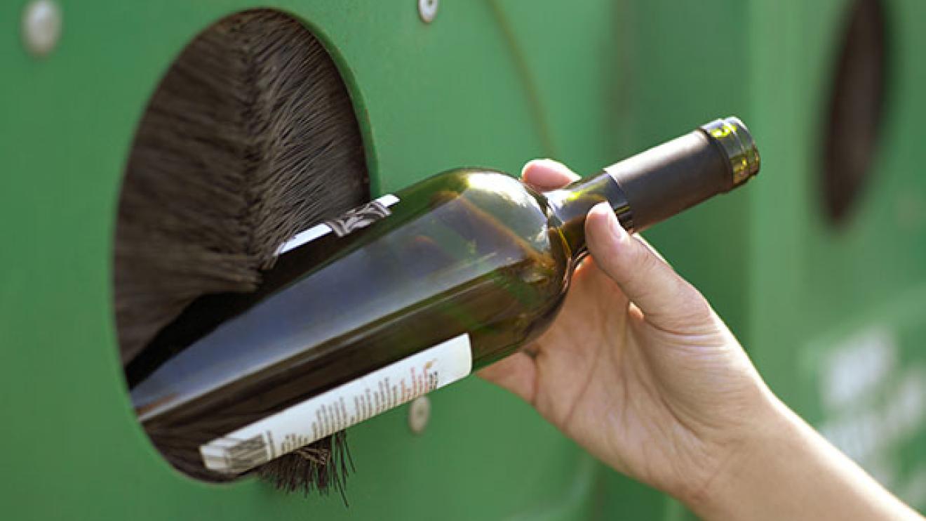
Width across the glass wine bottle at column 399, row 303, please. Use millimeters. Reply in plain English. Best guess: 73 mm.
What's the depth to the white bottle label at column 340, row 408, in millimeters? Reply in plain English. Maybe 606 mm.
